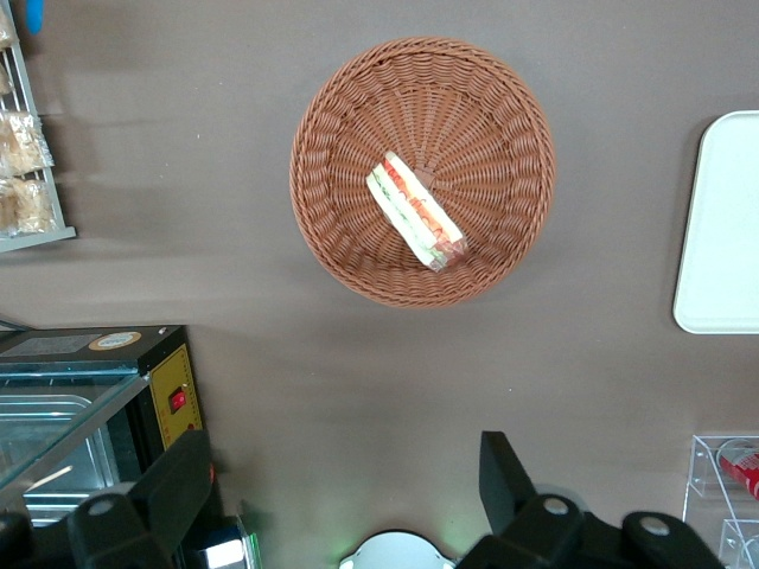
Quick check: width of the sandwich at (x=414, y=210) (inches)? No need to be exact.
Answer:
2 in.
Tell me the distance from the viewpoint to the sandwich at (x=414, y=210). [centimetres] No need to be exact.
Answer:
49 cm.
